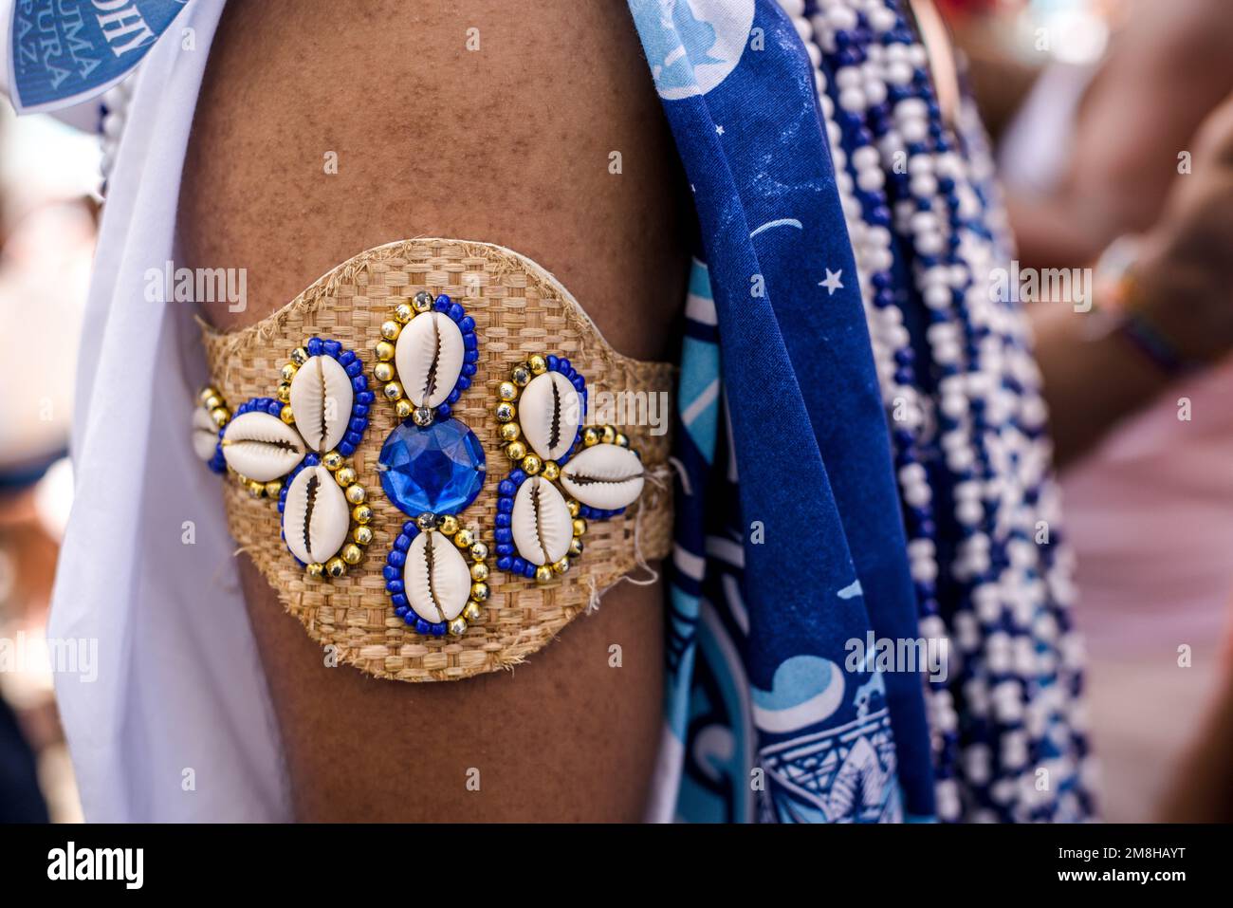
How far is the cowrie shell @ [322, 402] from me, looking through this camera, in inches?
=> 10 inches
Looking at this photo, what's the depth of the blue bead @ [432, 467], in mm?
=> 253 millimetres
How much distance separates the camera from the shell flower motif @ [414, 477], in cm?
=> 25 centimetres
